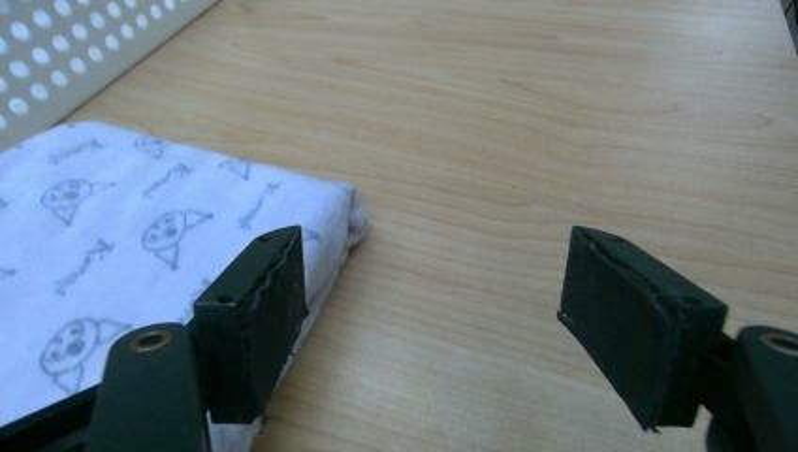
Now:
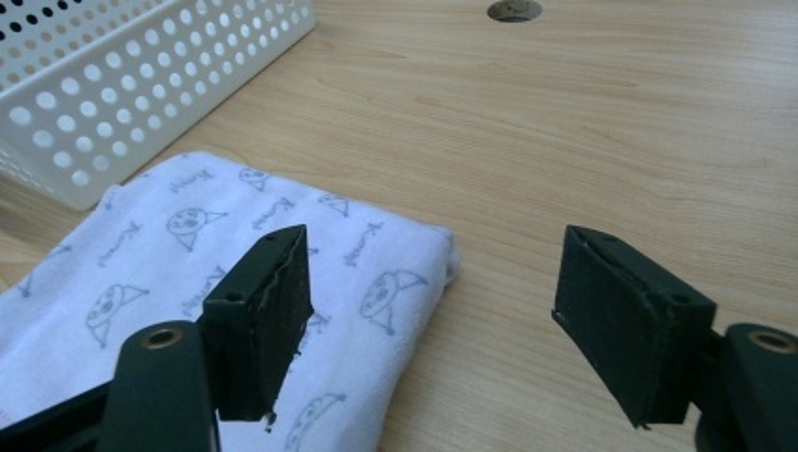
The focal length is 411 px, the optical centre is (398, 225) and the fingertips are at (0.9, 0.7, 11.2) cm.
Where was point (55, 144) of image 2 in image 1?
out of view
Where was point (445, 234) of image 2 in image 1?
[345, 189]
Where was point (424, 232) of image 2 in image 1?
[322, 188]
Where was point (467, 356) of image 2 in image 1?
[375, 316]
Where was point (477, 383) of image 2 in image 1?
[384, 342]
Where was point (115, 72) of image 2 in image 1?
out of view
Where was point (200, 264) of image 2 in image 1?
[79, 238]
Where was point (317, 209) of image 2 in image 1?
[216, 174]
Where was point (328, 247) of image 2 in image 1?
[224, 211]
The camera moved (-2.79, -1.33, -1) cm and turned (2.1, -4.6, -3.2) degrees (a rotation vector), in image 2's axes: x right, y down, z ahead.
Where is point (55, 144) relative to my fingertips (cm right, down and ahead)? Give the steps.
Same point in image 1: out of view, so can't triangulate
Depth by eye ≈ 23.5 cm
Right of the camera ≈ -19.8 cm
Down from the camera ≈ -4.7 cm
Offset = (right, down, depth) - fingertips = (-19.8, -4.7, 23.5) - (0.9, 0.7, 11.2) = (-20.7, -5.4, 12.3) cm
Between the fingers? no
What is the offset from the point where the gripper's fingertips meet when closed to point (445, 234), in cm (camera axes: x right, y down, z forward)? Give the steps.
Same point in image 1: (345, 189)
Lens distortion: small
Corrected for the turn = (345, 189) rotated by (-2.1, 4.6, 3.2) degrees = (380, 202)
Parallax in x = 380 - 445 = -65 px
Pixels from centre = 380 - 398 = -18 px
Depth = (focal length × move right - pixels from centre × move ahead) / parallax = (411 × (-2.79) - (-18) × (-1)) / (-65) = (-1146.69 - 18) / (-65) = -1164.69 / (-65) = 17.9 cm
Right of the camera = (x - centre x) × depth / focal length = (445 - 398) × 17.9 / 411 = 2.0 cm
Down from the camera = (y - centre y) × depth / focal length = (234 - 225) × 17.9 / 411 = 0.4 cm
Offset = (right, down, depth) - fingertips = (2.0, 0.4, 17.9) - (0.9, 0.7, 11.2) = (1.1, -0.3, 6.7) cm
Between the fingers? no
